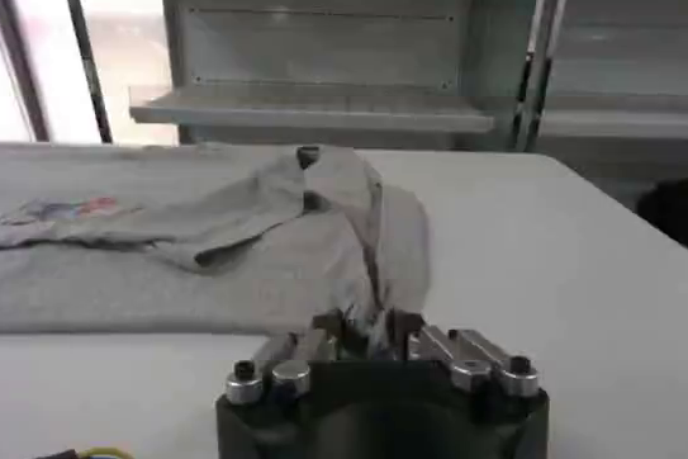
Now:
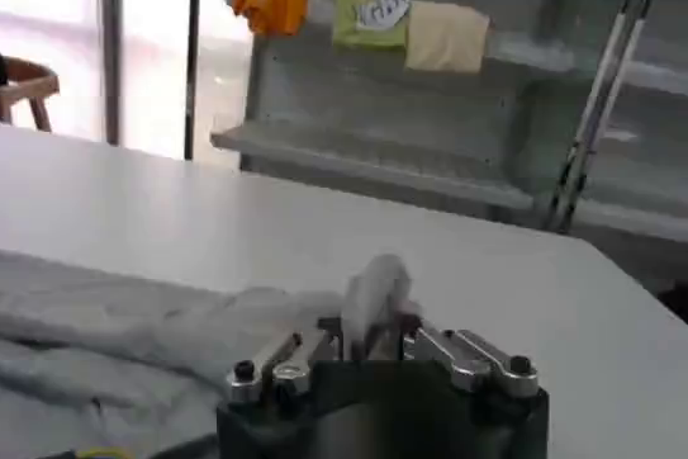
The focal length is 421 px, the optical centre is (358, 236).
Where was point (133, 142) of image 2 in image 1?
[60, 135]
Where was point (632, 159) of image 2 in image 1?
[597, 58]
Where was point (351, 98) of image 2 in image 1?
[285, 42]
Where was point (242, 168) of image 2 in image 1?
[182, 141]
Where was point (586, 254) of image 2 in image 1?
[549, 170]
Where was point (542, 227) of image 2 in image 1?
[507, 148]
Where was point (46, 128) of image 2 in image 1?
out of view
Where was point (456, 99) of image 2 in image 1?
[400, 23]
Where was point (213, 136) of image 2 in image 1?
[133, 110]
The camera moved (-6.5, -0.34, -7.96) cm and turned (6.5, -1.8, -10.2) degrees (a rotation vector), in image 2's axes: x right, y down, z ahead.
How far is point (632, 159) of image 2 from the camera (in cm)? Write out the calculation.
Match in image 1: (597, 58)
Lens distortion: small
With the camera's turn undone = (597, 58) rotated by (-6.5, 1.8, 10.2) degrees = (629, 154)
Shift in y = 154 - 159 = -5 px, too small to triangulate
Depth by eye ≈ 144.0 cm
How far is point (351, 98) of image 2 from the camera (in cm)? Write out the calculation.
Match in image 1: (285, 42)
Lens distortion: small
With the camera's turn undone = (285, 42) rotated by (-6.5, 1.8, 10.2) degrees = (331, 90)
Shift in x = 331 - 351 = -20 px
Pixels from centre = 331 - 358 = -27 px
Depth = (focal length × move right - pixels from centre × move ahead) / shift = (421 × (-6.5) - (-27) × (-7.96)) / (-20) = (-2736.5 - 214.92) / (-20) = -2951.42 / (-20) = 147.6 cm
